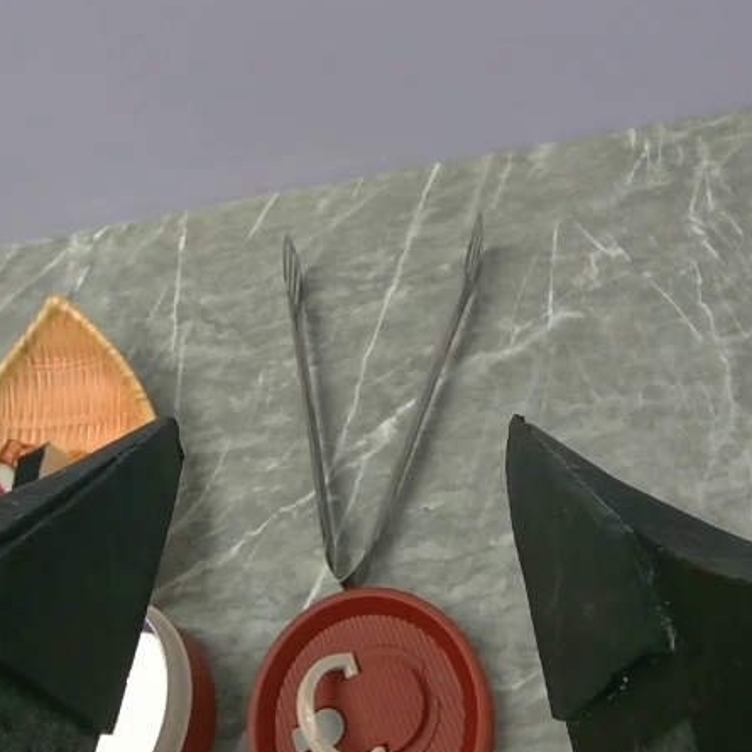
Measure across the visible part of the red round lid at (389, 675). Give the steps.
Actual size ≈ 10.9 cm
Edge pixels: (259, 675), (484, 675)
Size in the image = 484 - 259 = 225 px
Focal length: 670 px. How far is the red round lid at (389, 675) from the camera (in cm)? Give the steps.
Distance from the camera = focal length × actual size / size in the image = 670 × 10.9 / 225 = 32.5 cm
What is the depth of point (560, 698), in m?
0.107
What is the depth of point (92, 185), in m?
0.626
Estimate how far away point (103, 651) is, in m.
0.108
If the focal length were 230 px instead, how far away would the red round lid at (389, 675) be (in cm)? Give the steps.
Distance from the camera = focal length × actual size / size in the image = 230 × 10.9 / 225 = 11.1 cm
